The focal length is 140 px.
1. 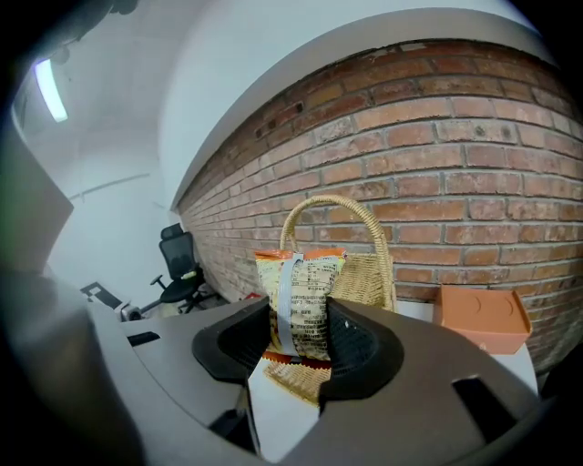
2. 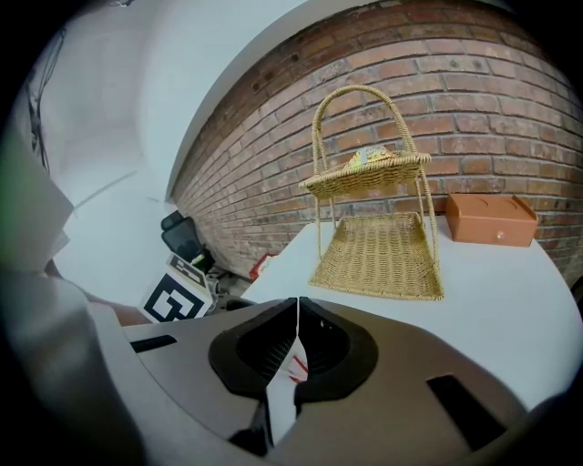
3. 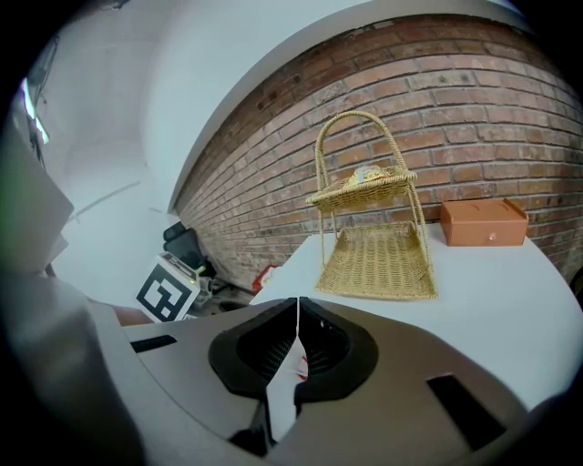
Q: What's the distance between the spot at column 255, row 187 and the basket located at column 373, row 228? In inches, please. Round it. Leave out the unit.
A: 23
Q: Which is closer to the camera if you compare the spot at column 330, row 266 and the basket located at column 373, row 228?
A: spot at column 330, row 266
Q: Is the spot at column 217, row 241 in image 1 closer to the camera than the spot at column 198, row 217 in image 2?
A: yes
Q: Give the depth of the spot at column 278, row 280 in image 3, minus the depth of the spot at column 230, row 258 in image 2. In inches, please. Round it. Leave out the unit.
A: -42
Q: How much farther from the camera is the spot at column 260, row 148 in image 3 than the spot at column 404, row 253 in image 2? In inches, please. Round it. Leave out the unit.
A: 12
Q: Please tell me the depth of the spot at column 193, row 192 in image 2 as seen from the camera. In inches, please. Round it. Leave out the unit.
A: 46
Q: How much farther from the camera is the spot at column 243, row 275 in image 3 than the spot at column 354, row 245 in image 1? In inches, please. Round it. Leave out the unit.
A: 39
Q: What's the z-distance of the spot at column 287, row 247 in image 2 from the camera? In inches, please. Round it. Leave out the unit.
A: 20
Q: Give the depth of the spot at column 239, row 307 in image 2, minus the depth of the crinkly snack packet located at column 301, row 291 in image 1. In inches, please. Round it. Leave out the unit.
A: 5
